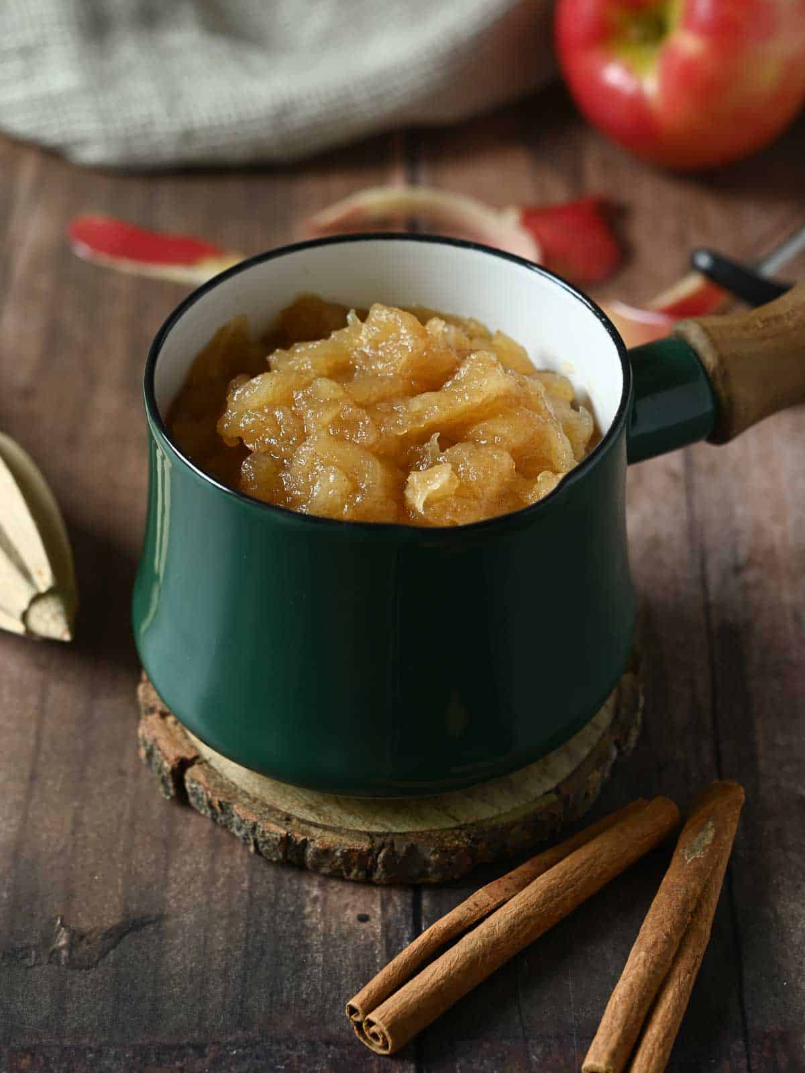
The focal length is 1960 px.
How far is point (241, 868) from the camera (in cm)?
39.9
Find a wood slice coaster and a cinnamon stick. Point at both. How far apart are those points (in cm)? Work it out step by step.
Wood slice coaster: pixel (391, 822), depth ~ 39.3 cm
Cinnamon stick: pixel (516, 926), depth ~ 37.6 cm
Difference in the image plane ~ 3.0 cm
Depth difference = 39.3 - 37.6 = 1.7 cm
Total distance = sqrt(difference in the image plane**2 + depth difference**2) = sqrt(3.0**2 + 1.7**2) = 3.4 cm
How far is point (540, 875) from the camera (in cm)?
38.8
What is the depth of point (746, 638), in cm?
44.8
